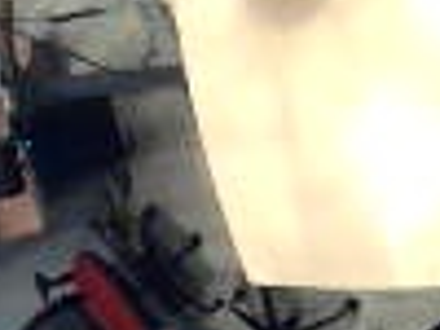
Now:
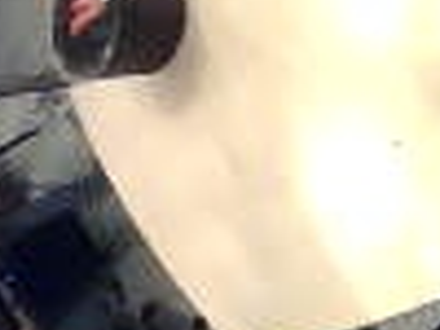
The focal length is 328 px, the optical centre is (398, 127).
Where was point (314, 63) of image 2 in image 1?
[433, 24]
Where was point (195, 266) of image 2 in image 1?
[238, 178]
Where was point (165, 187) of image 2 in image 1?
[238, 93]
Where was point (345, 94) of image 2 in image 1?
out of view
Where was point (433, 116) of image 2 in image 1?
out of view
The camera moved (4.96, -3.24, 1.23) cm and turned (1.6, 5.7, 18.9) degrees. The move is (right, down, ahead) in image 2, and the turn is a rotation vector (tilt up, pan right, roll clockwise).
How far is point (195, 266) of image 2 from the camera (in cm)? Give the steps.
Match in image 1: (238, 178)
Lens distortion: too large to triangulate
Depth by eye ≈ 36.6 cm
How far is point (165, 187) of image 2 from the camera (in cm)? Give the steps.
Match in image 1: (238, 93)
Lens distortion: too large to triangulate
Depth by eye ≈ 34.4 cm
